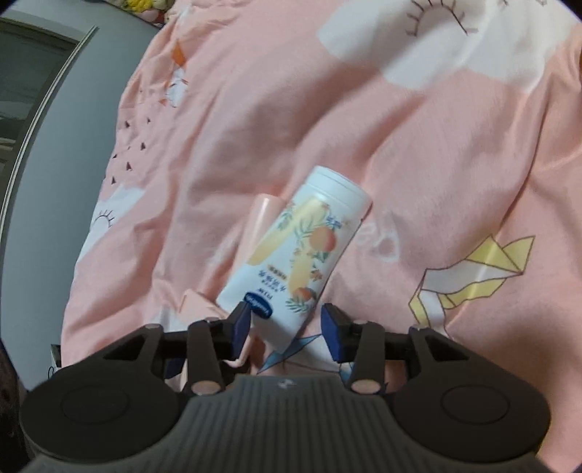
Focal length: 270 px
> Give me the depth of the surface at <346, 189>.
15.2 centimeters
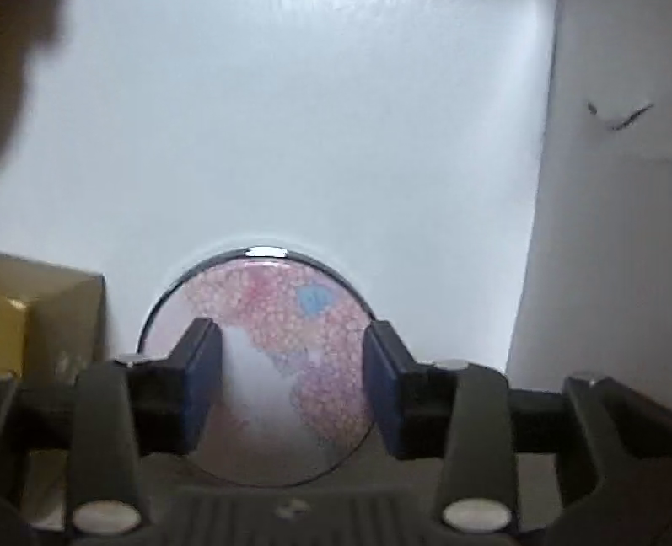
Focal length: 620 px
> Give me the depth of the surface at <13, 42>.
16.7 centimeters
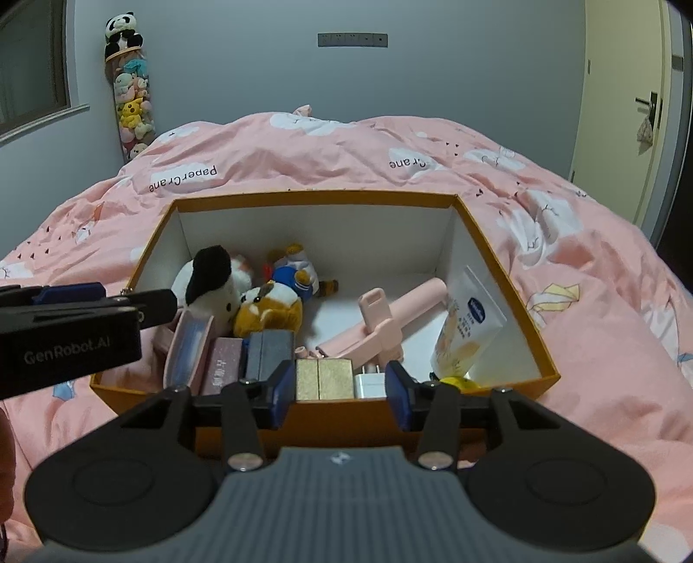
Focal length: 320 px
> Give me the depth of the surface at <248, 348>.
22.6 centimeters
